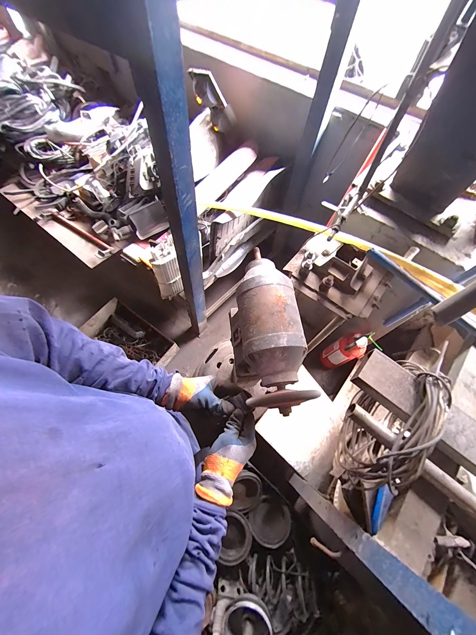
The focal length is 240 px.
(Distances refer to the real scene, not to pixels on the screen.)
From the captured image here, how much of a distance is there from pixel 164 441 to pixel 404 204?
105.0cm

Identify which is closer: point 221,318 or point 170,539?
point 170,539

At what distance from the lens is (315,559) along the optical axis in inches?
41.75

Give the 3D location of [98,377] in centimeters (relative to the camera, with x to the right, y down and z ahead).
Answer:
(-23.6, 10.1, 40.0)

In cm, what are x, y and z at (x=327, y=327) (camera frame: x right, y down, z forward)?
(37.3, 4.0, 98.2)

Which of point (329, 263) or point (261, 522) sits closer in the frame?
point (329, 263)

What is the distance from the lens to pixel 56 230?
1.595 meters

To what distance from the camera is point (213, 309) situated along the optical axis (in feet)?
5.110

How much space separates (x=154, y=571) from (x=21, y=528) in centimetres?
18.0

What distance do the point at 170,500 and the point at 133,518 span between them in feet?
0.203

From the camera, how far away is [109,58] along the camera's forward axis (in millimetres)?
1822

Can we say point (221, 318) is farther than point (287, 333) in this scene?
Yes

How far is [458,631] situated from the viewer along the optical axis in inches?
12.11

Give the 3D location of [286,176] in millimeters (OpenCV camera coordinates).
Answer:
(290, -848, 1420)

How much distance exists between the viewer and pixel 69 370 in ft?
1.240

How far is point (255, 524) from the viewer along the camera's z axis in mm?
1136

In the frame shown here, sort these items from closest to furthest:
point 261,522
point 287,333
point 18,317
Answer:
point 18,317 < point 287,333 < point 261,522

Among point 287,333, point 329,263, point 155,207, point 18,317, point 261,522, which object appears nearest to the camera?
point 18,317

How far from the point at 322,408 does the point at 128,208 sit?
1.626 m

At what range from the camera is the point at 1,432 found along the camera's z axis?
0.649ft

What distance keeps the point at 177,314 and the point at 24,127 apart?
187.0 cm

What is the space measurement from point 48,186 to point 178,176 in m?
1.696

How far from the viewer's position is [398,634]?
0.943m
